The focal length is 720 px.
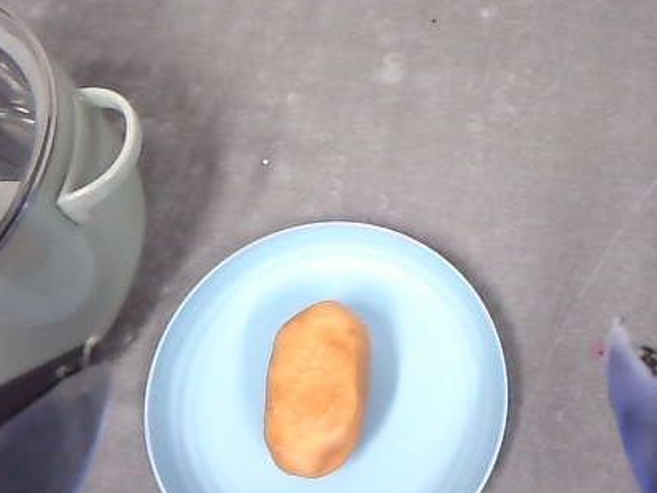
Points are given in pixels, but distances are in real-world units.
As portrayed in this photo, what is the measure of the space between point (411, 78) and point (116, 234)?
0.234 metres

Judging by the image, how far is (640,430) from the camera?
4.64 inches

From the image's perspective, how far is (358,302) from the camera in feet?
1.436

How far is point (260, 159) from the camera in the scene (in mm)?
501

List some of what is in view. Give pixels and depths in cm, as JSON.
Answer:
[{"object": "dark grey table", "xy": [559, 48], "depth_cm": 50.3}, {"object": "potato", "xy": [317, 387], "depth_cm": 36.2}, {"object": "plate", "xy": [447, 380], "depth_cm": 40.8}]

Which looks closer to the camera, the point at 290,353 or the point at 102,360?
the point at 102,360

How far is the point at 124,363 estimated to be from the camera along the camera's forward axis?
0.450 meters

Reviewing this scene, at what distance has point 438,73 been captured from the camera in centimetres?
51.1

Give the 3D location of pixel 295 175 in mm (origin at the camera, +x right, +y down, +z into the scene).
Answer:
(-23, -49, 492)

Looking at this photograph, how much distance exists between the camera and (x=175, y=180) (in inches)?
19.86

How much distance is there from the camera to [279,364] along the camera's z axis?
373 mm

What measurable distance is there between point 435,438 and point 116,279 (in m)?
0.203

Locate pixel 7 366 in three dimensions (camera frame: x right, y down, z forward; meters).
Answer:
(-0.163, 0.061, 0.378)

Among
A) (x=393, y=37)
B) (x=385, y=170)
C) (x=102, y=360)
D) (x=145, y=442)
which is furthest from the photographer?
(x=393, y=37)

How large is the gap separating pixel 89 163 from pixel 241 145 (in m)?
0.140

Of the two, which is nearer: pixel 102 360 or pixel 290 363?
pixel 102 360

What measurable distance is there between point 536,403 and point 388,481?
0.093m

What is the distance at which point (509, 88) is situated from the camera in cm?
49.5
